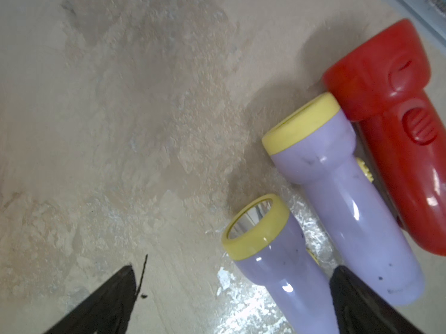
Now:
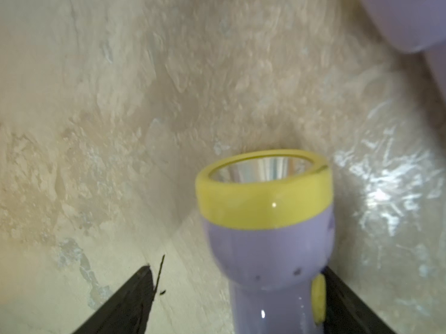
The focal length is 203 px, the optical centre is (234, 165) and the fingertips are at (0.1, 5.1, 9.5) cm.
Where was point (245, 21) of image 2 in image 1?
[229, 135]
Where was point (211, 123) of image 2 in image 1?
[208, 192]
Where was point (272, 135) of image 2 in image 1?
[247, 199]
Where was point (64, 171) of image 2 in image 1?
[83, 229]
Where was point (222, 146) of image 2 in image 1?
[215, 207]
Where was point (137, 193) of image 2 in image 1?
[150, 242]
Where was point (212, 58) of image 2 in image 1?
[209, 154]
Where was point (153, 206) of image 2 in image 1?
[163, 252]
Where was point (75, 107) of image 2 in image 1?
[101, 180]
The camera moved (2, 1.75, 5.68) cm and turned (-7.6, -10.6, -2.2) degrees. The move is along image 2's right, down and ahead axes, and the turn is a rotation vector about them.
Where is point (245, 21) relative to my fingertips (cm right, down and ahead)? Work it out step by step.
Match in image 1: (229, 135)
Lens distortion: small
Without the rotation = (229, 135) rotated by (7.6, 10.6, 2.2) degrees = (269, 107)
Disparity in y = 107 - 21 = 86 px
Pixels from centre = 107 - 165 = -58 px
Depth = (focal length · move down - pixels from centre · move ahead) / disparity = (203 · 1.75 - (-58) · 5.68) / 86 = (355.25 - (-329.44)) / 86 = 684.69 / 86 = 8.0 cm
Right of the camera ≈ 0.4 cm
Down from the camera ≈ -5.3 cm
Offset = (right, down, depth) - fingertips = (0.4, -5.3, 8.0) - (0.1, 5.1, 9.5) = (0.3, -10.4, -1.5) cm
Is that point where the fingertips would close? no
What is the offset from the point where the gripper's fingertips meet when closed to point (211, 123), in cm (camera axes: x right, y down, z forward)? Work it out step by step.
Match in image 1: (208, 192)
Lens distortion: small, but non-square pixels can throw off triangulation
Depth by eye ≈ 9.8 cm
Right of the camera = (x - centre x) · depth / focal length = (211 - 234) · 9.8 / 203 = -1.1 cm
Down from the camera = (y - centre y) · depth / focal length = (123 - 165) · 9.8 / 203 = -2.0 cm
Offset = (right, down, depth) - fingertips = (-1.1, -2.0, 9.8) - (0.1, 5.1, 9.5) = (-1.2, -7.1, 0.3) cm
Is that point where the fingertips would close? no
